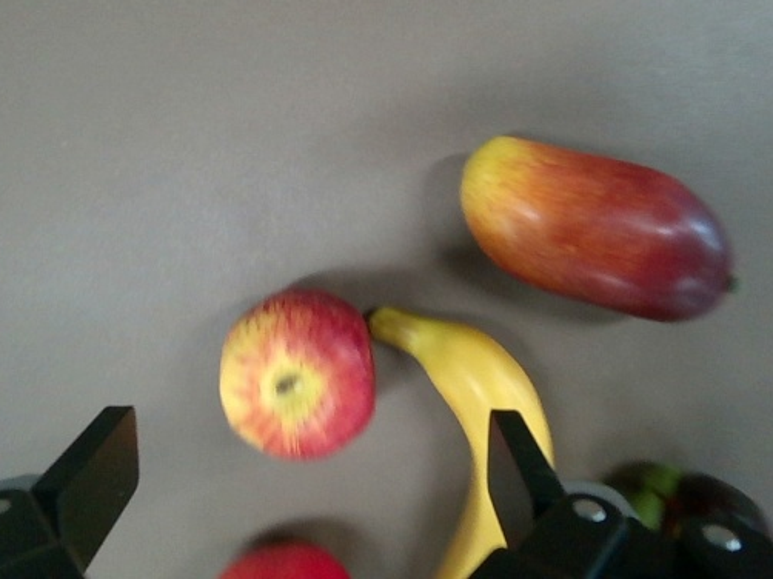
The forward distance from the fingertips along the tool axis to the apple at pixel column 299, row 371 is 8 centimetres.
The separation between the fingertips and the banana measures 12 centimetres.
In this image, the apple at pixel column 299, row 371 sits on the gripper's left.
